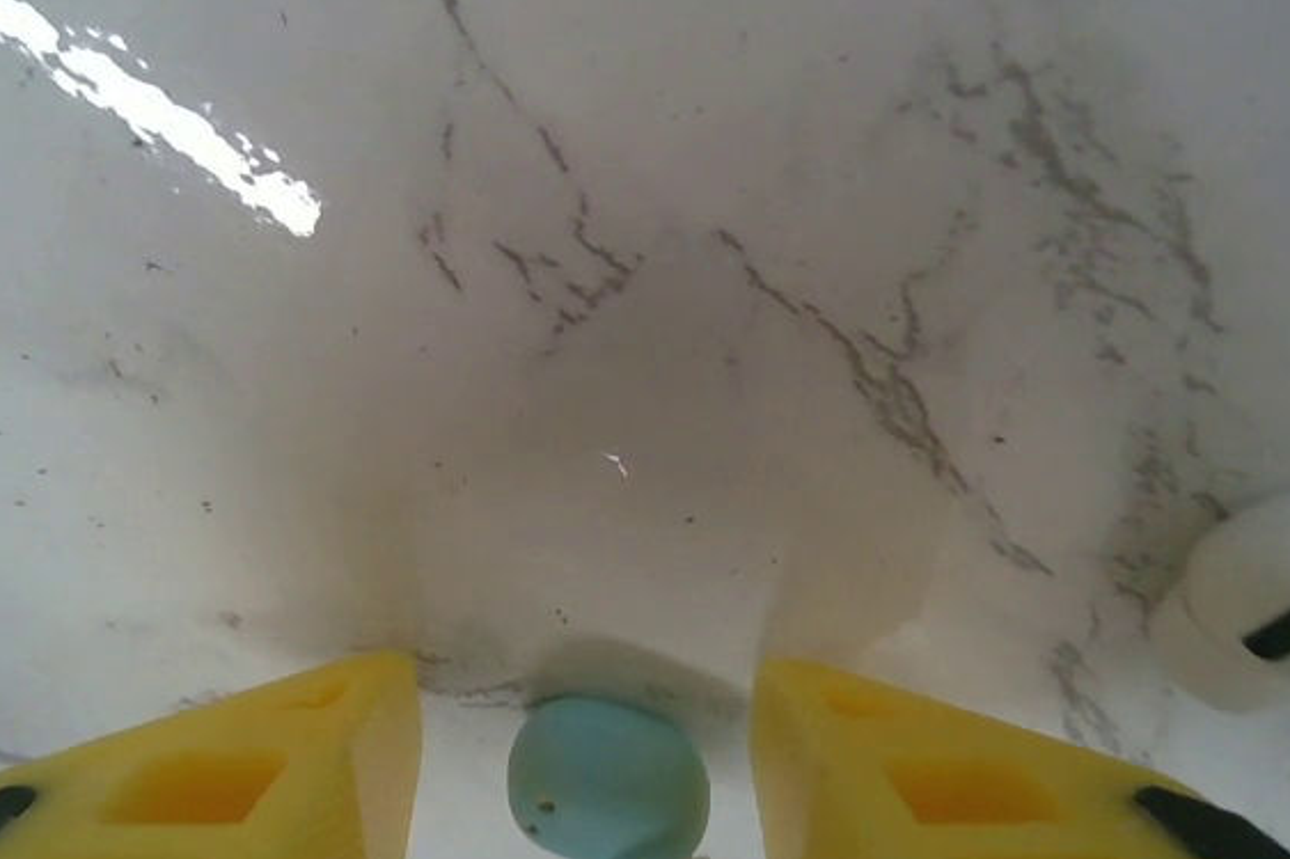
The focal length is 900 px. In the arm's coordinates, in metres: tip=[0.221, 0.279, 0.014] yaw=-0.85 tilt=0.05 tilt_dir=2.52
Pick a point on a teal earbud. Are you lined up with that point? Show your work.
Teal earbud: at (608, 786)
Going straight down, the gripper lands at: (595, 683)
Error right in the picture ≈ 0.002 m
Error up in the picture ≈ -0.006 m
Picture right, in the arm's axes = (cos(yaw), sin(yaw)) = (cos(-0.85), sin(-0.85)) = (0.660, -0.751)
Picture up, in the arm's axes = (-sin(yaw), cos(yaw)) = (0.751, 0.660)
Move = error right × picture right + error up × picture up = 0.002 × (0.660, -0.751) + (-0.006) × (0.751, 0.660) = (-0.003, -0.005) m
New position = tip + move = (0.221, 0.279) + (-0.003, -0.005) = (0.218, 0.274) m
Length of the move = √((-0.003)² + (-0.005)²) = 0.006 m
Lined up (within 0.02 m)? 0.006 < 0.02, so yes
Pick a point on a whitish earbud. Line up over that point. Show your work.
Whitish earbud: at (1247, 596)
Going straight down, the gripper lands at: (595, 683)
Error right in the picture ≈ 0.055 m
Error up in the picture ≈ 0.023 m
Picture right, in the arm's axes = (cos(yaw), sin(yaw)) = (cos(-0.85), sin(-0.85)) = (0.660, -0.751)
Picture up, in the arm's axes = (-sin(yaw), cos(yaw)) = (0.751, 0.660)
Move = error right × picture right + error up × picture up = 0.055 × (0.660, -0.751) + 0.023 × (0.751, 0.660) = (0.054, -0.026) m
New position = tip + move = (0.221, 0.279) + (0.054, -0.026) = (0.275, 0.253) m
Length of the move = √(0.054² + (-0.026)²) = 0.060 m
Lined up before moving (within 0.02 m)? 0.060 ≥ 0.02, so no
